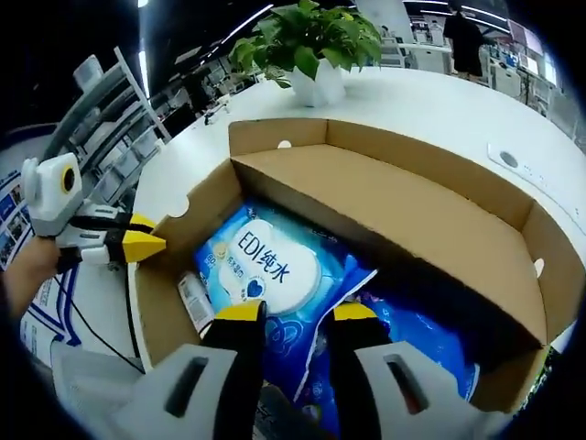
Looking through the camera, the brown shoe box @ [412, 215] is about 97 millimeters away.
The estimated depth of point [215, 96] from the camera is 4643 millimeters.
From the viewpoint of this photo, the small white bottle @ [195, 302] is 160 millimeters away.
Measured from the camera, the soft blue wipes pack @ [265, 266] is 144 millimeters away.
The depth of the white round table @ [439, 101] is 301 millimeters.
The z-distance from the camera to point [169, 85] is 4107 millimeters.
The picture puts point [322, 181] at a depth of 132 millimeters.
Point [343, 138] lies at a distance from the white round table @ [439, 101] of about 338 millimeters.
